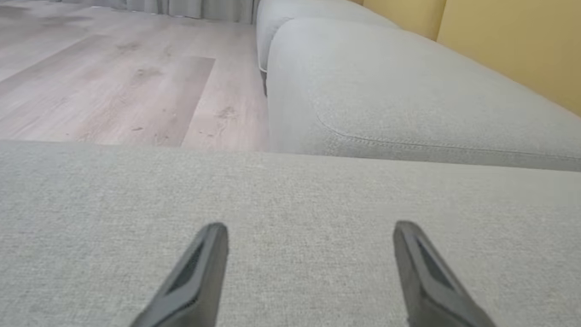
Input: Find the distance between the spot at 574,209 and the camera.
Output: About 332 millimetres
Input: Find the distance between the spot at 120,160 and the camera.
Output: About 350 millimetres
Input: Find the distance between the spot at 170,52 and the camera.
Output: About 2301 millimetres
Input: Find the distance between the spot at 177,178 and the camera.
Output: About 322 millimetres
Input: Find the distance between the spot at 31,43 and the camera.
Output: About 2123 millimetres
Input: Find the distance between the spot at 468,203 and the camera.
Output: About 320 millimetres
